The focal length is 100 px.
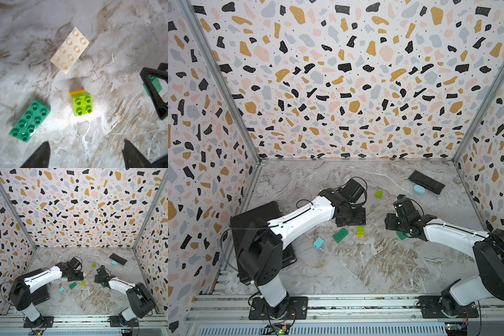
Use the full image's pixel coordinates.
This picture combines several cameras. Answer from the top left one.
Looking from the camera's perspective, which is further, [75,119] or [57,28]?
[75,119]

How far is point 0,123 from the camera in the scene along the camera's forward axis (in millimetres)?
170

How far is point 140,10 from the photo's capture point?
0.694 ft

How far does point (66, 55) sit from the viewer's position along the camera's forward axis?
165 mm

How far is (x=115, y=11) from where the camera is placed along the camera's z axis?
0.197 metres

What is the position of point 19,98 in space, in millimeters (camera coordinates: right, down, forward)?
(-107, 23, 172)

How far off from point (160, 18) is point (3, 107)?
0.354m

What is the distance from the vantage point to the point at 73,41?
165 mm

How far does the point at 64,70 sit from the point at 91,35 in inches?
3.21

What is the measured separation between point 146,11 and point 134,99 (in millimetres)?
180

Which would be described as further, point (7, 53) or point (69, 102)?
point (69, 102)

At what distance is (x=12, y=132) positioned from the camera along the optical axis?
0.514 feet

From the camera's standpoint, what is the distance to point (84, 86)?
0.202 metres

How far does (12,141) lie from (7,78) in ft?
0.343

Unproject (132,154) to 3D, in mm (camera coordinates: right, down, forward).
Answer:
(36, 49, 73)

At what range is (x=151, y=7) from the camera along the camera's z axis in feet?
0.715
